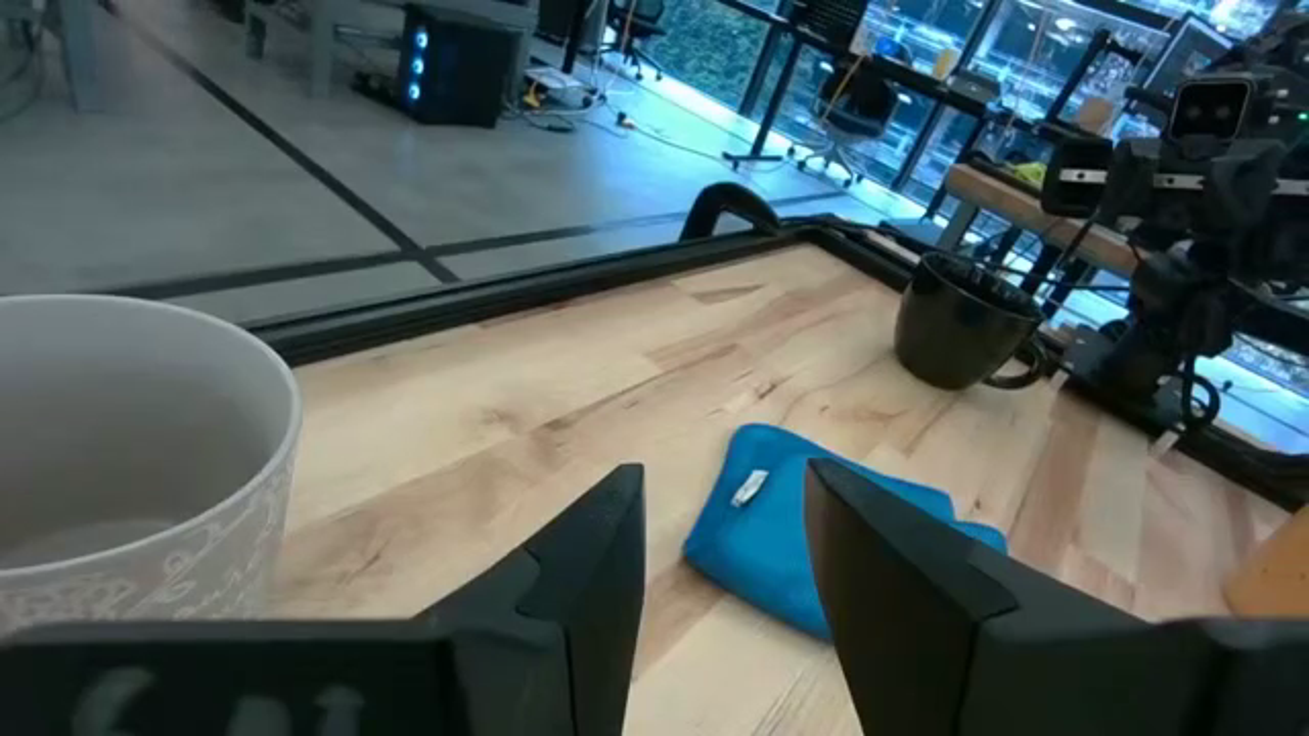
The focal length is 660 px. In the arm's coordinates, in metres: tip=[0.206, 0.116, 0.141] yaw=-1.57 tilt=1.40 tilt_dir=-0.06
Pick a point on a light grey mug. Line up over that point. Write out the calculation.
Light grey mug: pixel (148, 395)
Going straight down, the gripper lands: below the picture
Gap right in the picture ≈ -0.148 m
Gap up in the picture ≈ 0.089 m
Picture right, in the arm's axes = (cos(yaw), sin(yaw)) = (cos(-1.57), sin(-1.57)) = (0.001, -1.000)
Picture up, in the arm's axes = (-sin(yaw), cos(yaw)) = (1.000, 0.001)
Move = gap right × picture right + gap up × picture up = -0.148 × (0.001, -1.000) + 0.089 × (1.000, 0.001) = (0.089, 0.148) m
New position = tip + move = (0.206, 0.116) + (0.089, 0.148) = (0.295, 0.264) m
Distance to move = √(0.089² + 0.148²) = 0.173 m
Lined up already (within 0.02 m)? 0.173 ≥ 0.02, so no
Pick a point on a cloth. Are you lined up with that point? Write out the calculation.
Cloth: pixel (747, 550)
Going straight down, the gripper lands: below the picture
Gap right in the picture ≈ 0.082 m
Gap up in the picture ≈ 0.142 m
Picture right, in the arm's axes = (cos(yaw), sin(yaw)) = (cos(-1.57), sin(-1.57)) = (0.001, -1.000)
Picture up, in the arm's axes = (-sin(yaw), cos(yaw)) = (1.000, 0.001)
Move = gap right × picture right + gap up × picture up = 0.082 × (0.001, -1.000) + 0.142 × (1.000, 0.001) = (0.142, -0.082) m
New position = tip + move = (0.206, 0.116) + (0.142, -0.082) = (0.348, 0.034) m
Distance to move = √(0.142² + (-0.082)²) = 0.164 m
Lined up (within 0.02 m)? 0.164 ≥ 0.02, so no
